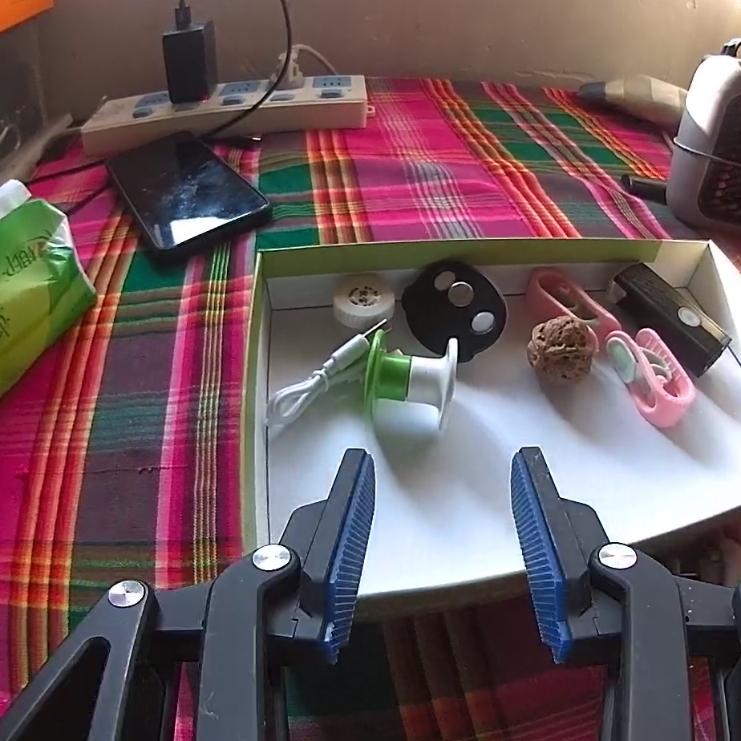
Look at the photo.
Input: Jaw opening for the black round fob? Use centimeters. No need to be exact. Tell me briefly.
Output: Close to 5 centimeters.
Input: How wide is the walnut where the fingers would close on it? Use centimeters. No need to be exact. Tell me briefly.
Output: About 3 centimeters, judging by the image.
Input: Which is nearer to the camera, would you say: the box at (443, 542) or the dark phone at (185, 198)? Tell me briefly.
Output: Going with the box.
